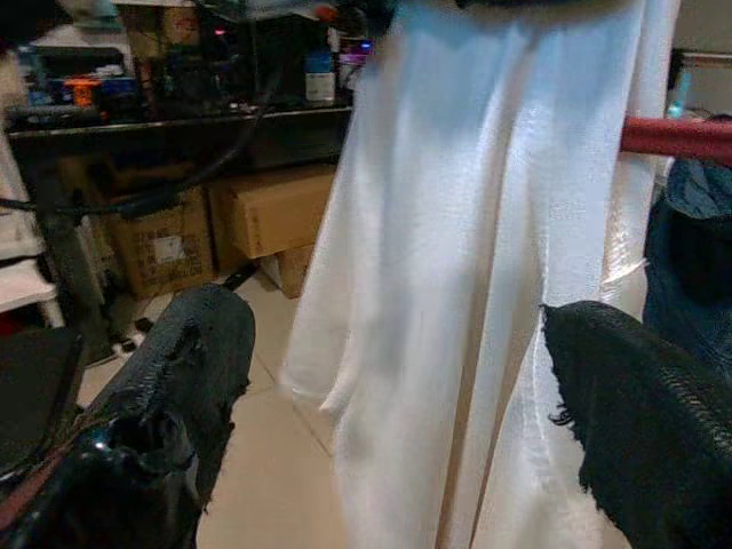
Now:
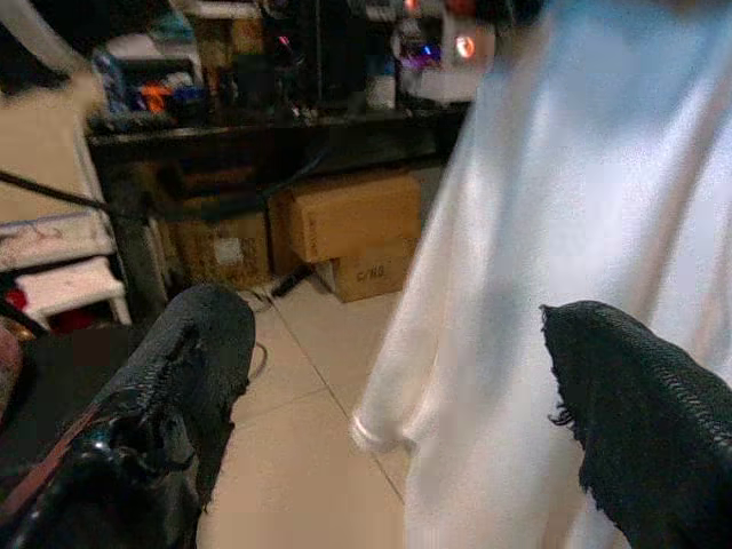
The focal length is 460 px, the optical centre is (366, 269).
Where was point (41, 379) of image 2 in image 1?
out of view
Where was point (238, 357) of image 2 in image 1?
on the gripper
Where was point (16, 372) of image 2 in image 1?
out of view
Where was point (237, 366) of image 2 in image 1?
on the gripper
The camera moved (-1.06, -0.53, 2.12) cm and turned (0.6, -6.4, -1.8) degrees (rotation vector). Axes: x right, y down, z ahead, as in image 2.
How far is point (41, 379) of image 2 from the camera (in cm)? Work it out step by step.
In image 1: out of view, so can't triangulate
Estimated depth: about 82.4 cm
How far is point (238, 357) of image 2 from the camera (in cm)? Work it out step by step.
In image 1: it moves with the camera, so can't triangulate
Estimated depth: about 9.5 cm
